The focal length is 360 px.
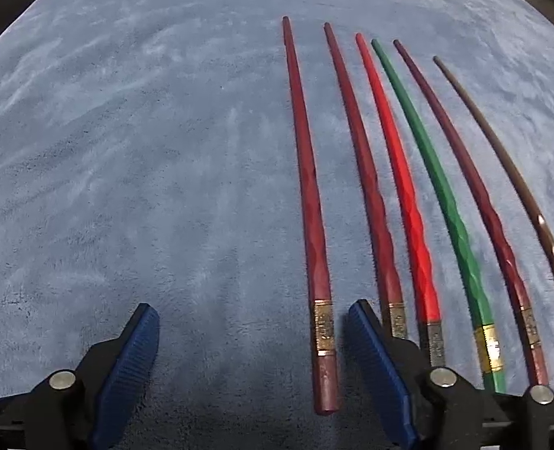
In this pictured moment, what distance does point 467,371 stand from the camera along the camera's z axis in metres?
0.121

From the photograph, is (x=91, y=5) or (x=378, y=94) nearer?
(x=378, y=94)

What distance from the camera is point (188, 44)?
0.204 meters

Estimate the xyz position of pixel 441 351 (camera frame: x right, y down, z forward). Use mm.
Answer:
(62, 48, 121)

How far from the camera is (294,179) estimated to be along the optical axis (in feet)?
0.514

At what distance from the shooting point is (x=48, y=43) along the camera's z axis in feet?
0.659

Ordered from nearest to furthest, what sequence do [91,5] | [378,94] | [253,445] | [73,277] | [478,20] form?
[253,445]
[73,277]
[378,94]
[91,5]
[478,20]

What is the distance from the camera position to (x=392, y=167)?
168 mm

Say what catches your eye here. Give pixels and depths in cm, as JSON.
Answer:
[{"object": "blue cloth", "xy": [71, 181], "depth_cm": 14.3}]

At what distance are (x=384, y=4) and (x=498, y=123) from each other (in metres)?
0.161

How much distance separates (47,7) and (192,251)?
28.5 centimetres

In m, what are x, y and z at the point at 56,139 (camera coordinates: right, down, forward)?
(-0.110, -0.042, 0.154)

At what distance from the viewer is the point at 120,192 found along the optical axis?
5.63 inches

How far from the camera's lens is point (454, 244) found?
0.489ft

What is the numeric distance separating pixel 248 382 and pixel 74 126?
0.146 m

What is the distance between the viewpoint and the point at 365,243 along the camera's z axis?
145 millimetres

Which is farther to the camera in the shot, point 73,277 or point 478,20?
point 478,20

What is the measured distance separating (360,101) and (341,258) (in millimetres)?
99
